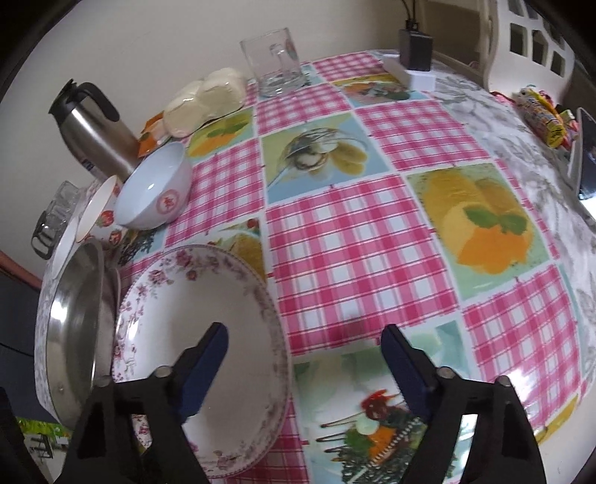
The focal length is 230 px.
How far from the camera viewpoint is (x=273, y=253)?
177 millimetres

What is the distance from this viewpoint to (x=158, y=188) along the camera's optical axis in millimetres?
236

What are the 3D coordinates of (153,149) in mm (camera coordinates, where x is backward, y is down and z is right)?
(-333, -218, -287)

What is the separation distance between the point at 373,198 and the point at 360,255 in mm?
52

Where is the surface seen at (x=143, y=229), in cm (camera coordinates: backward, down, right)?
(-20.1, -3.5, -16.9)

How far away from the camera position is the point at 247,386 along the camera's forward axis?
134 millimetres

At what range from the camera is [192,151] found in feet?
0.932

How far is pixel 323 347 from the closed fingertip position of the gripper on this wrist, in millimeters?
24

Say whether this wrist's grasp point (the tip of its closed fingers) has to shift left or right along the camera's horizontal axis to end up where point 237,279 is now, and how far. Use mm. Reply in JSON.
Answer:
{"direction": "left", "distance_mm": 48}

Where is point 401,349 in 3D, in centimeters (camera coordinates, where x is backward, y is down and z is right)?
(-8.3, 3.6, 4.1)

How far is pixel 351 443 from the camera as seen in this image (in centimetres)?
10.8

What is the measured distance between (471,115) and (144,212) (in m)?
0.396

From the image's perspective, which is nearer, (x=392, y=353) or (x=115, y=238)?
(x=392, y=353)

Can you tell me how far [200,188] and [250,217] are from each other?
97 mm

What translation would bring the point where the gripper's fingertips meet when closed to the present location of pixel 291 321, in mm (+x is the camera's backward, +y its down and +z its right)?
(-23, 4, -9)

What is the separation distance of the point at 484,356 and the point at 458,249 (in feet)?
0.263

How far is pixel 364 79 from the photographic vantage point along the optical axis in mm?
268

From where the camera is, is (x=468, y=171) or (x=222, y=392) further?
(x=468, y=171)

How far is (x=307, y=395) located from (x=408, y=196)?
166mm

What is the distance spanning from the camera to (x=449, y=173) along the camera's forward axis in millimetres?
166

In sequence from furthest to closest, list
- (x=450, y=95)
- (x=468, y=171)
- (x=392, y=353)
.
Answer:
(x=450, y=95) > (x=468, y=171) > (x=392, y=353)

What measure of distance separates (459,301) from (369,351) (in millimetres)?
70

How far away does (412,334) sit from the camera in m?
0.128

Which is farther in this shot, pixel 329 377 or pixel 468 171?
pixel 468 171

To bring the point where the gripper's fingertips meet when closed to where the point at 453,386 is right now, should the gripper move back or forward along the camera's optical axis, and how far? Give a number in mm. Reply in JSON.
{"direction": "back", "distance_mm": 72}

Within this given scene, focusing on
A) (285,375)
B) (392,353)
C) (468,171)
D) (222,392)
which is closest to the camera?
(392,353)

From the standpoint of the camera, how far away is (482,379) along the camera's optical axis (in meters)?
0.099
